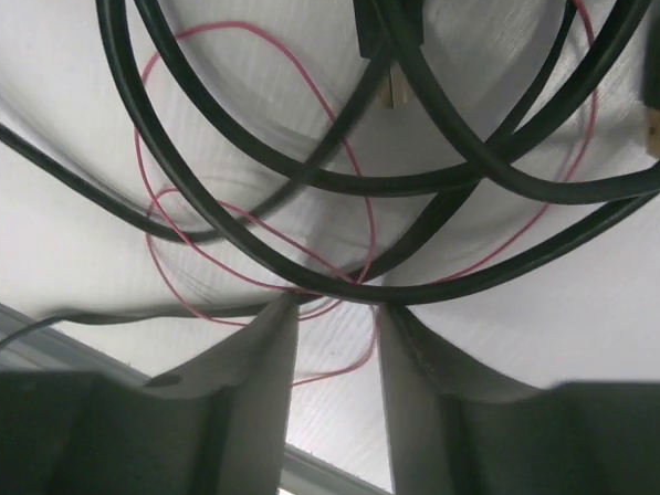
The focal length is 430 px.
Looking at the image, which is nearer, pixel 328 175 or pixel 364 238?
pixel 328 175

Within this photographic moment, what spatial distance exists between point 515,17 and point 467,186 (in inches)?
1.66

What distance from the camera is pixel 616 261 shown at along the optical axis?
130 millimetres

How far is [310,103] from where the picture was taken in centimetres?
12.6

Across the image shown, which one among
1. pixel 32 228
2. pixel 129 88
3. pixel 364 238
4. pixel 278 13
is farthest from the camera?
pixel 32 228

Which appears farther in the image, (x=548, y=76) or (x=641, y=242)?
(x=641, y=242)

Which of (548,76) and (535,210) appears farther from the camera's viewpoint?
(535,210)

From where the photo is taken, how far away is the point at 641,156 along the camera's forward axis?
11.3cm

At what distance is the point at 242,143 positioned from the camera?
127 mm

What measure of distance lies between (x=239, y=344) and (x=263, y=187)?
6.4 cm

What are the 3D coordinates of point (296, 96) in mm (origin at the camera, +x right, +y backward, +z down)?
(-10, -126, -45)

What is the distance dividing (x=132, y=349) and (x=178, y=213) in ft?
0.279

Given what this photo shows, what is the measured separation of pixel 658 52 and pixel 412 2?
0.060 meters

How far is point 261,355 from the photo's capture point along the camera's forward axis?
0.090m

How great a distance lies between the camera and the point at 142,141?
0.478 feet

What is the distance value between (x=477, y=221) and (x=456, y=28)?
0.055m

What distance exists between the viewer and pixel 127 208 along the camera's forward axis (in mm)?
156

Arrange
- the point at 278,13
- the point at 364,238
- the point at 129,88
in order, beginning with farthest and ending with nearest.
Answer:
the point at 364,238 > the point at 278,13 > the point at 129,88

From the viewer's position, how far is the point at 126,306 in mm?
187

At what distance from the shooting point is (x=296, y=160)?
12.6 cm

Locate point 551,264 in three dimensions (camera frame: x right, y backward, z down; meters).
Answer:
(0.071, -0.135, 0.005)

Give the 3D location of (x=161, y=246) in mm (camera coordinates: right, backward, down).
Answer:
(-65, -166, 0)

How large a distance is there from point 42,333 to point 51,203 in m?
0.081
